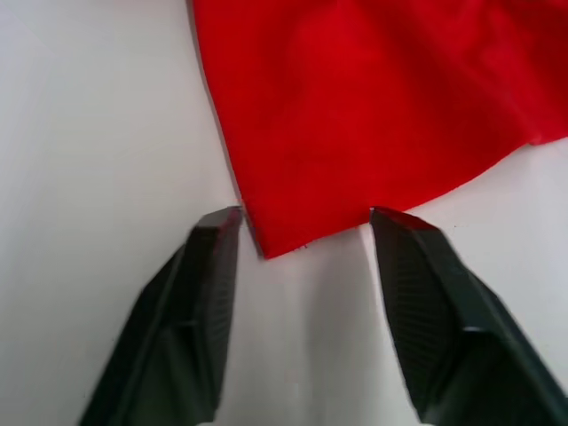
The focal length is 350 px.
Calculate the distance from point <263, 119> to point <234, 299>. Use millimetres. Answer: 58 mm
Calculate the distance from point <376, 94> to point <292, 283>. Use millimetres. Answer: 75 mm
Calculate the distance from point <196, 148> to point <164, 15>. Use millimetres. Answer: 64 mm
What's the depth of point <196, 148> in this frame? Use millimetres. Answer: 110 mm
Compared with point <164, 15>, is point <292, 283> farther from the camera? Answer: No
Relative to the camera, is point <234, 299> nearer than point <197, 130>? Answer: Yes
Point <376, 94> is how far from the camera? Use millimetres. Answer: 125 mm
